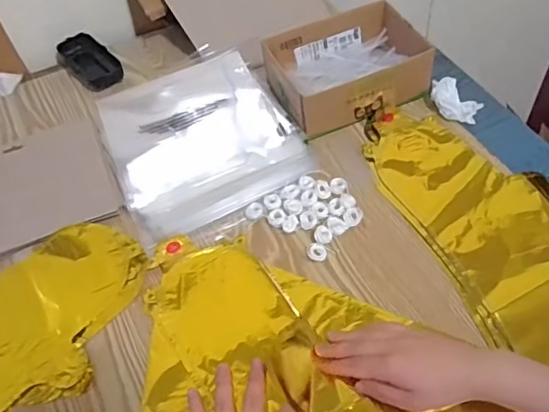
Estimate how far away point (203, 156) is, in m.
0.638
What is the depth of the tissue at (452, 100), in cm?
67.2
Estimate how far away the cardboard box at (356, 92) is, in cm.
66.0
